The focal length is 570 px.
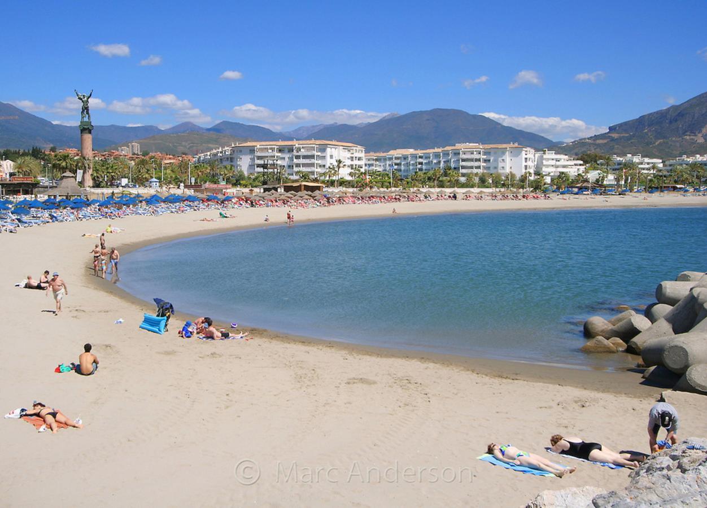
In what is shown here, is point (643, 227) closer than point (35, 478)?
No

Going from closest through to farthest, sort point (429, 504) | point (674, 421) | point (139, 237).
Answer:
point (429, 504)
point (674, 421)
point (139, 237)

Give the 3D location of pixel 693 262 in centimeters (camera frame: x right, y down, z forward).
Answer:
(1723, 42, 2916)

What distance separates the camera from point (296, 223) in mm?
53844

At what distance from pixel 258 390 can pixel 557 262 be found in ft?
75.8

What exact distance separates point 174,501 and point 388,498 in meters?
2.24

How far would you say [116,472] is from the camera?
21.6ft

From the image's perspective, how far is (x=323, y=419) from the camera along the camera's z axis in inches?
330

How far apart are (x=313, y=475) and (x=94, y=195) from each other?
192 ft

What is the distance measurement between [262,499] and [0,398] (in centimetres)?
509

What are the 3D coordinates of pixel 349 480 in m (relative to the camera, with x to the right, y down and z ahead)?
(-0.05, 2.57, 6.54)

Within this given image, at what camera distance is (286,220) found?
54.5 meters

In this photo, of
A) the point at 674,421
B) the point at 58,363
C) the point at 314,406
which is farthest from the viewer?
the point at 58,363

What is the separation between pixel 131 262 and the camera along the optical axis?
90.3 ft

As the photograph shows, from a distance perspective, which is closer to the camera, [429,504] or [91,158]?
[429,504]

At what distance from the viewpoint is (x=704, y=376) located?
31.6 feet

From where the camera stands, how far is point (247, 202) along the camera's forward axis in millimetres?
63906

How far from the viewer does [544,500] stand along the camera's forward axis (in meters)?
4.48

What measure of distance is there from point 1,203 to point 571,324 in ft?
129

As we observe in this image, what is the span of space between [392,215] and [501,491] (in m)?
59.9

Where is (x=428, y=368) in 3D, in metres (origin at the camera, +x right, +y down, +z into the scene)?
(1.53, 2.32, 11.65)

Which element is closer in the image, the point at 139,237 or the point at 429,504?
the point at 429,504

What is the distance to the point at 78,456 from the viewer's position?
22.8 feet
